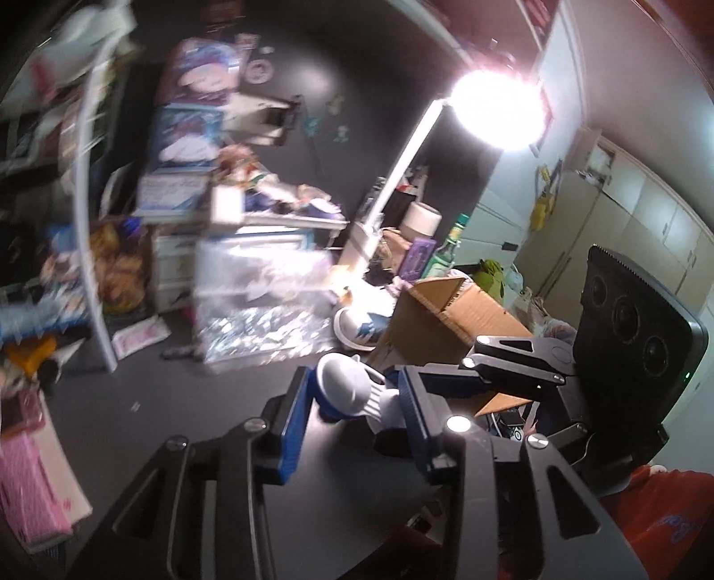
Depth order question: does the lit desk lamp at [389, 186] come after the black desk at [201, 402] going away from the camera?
Yes
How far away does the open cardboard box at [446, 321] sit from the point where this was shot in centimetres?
Approx. 25.2 centimetres
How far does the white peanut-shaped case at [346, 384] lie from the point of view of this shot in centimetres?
Approx. 10.7 centimetres
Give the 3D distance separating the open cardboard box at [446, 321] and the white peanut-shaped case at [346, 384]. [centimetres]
Approx. 17.1 centimetres
